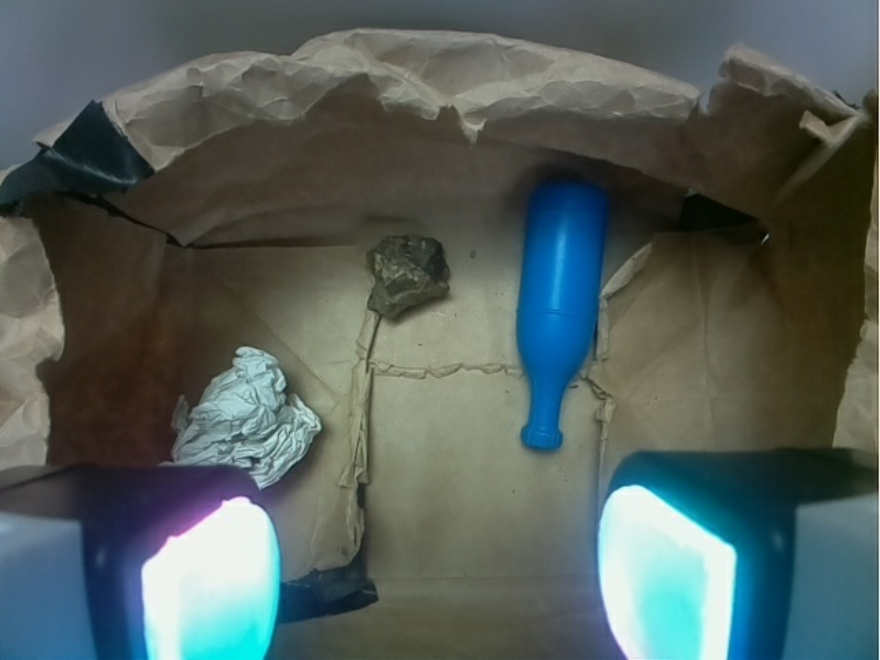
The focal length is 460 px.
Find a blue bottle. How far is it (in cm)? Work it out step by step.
Location: (561, 294)
Opposite edges: (543, 450), (571, 181)
Span in the image = sqrt((571 - 543)**2 + (450 - 181)**2) = 270 px
True span ~ 11.2 cm
Distance = focal length * true span / span in the image = 460 * 11.2 / 270 = 19.1 cm
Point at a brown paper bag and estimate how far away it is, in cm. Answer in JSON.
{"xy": [413, 83], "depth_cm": 11.4}
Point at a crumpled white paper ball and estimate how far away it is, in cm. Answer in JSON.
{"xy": [248, 417], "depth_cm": 17.2}
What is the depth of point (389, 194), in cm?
20.7
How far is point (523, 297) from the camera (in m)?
0.193
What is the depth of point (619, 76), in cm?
11.1
